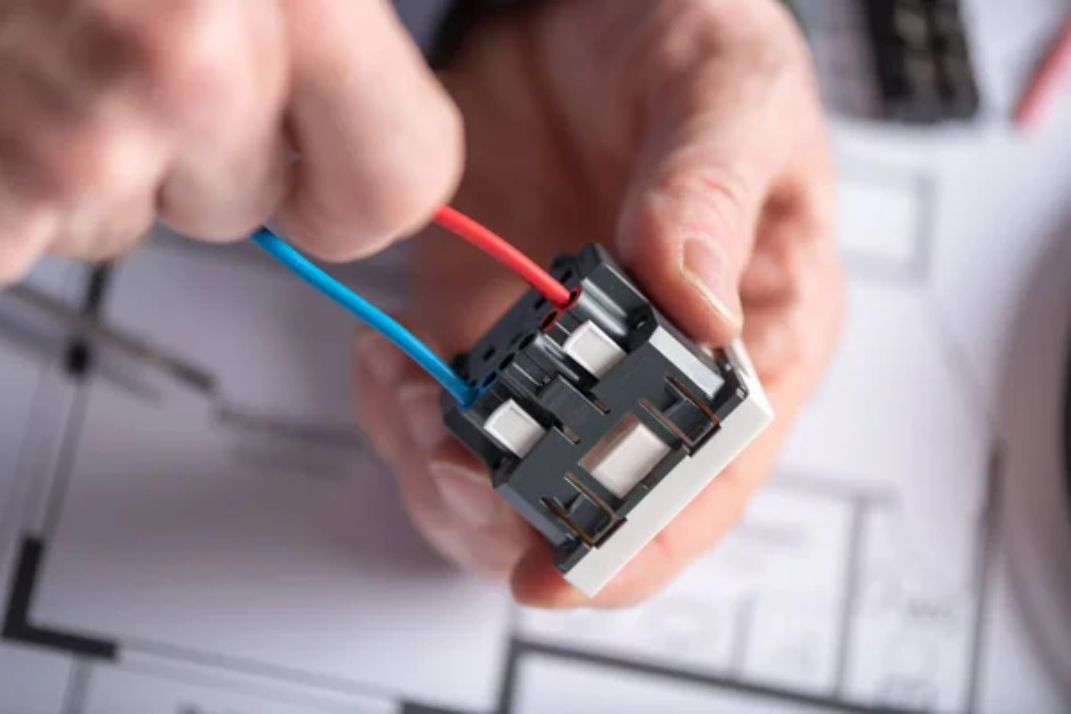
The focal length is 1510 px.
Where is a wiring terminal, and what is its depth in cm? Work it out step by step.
Location: (600, 415)
Edge pixels: (529, 293), (664, 525)
Apparent size = √((664 − 529)² + (525 − 293)²) = 268 px
True size ≈ 4.3 cm
Depth = focal length × true size / apparent size = 1510 × 4.3 / 268 = 24.2 cm
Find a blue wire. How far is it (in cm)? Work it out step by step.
Location: (366, 315)
Edge pixels: (257, 231), (473, 397)
Apparent size = √((473 − 257)² + (397 − 231)²) = 272 px
True size ≈ 4.4 cm
Depth = focal length × true size / apparent size = 1510 × 4.4 / 272 = 24.4 cm
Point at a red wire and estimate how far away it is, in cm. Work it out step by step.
Location: (504, 254)
Edge pixels: (440, 209), (570, 300)
Apparent size = √((570 − 440)² + (300 − 209)²) = 159 px
True size ≈ 2.5 cm
Depth = focal length × true size / apparent size = 1510 × 2.5 / 159 = 23.7 cm
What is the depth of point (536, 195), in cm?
36.0
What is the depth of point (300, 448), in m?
0.330
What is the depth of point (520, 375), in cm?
24.1
